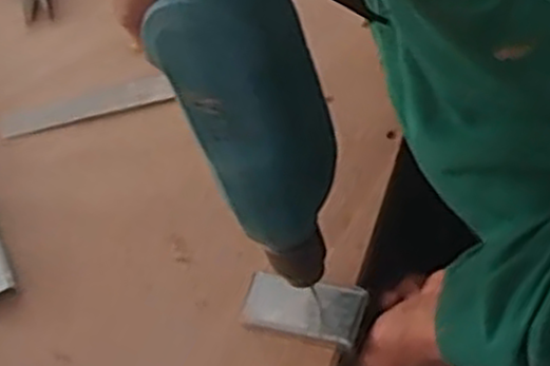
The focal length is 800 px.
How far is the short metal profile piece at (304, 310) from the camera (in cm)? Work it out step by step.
Endpoints: (246, 294), (362, 321)
Real size: about 7.6 cm
Size in the image = sqrt((362 - 246)^2 + (321 - 294)^2) = 119 px
Distance = focal length * real size / size in the image = 800 * 7.6 / 119 = 51.1 cm
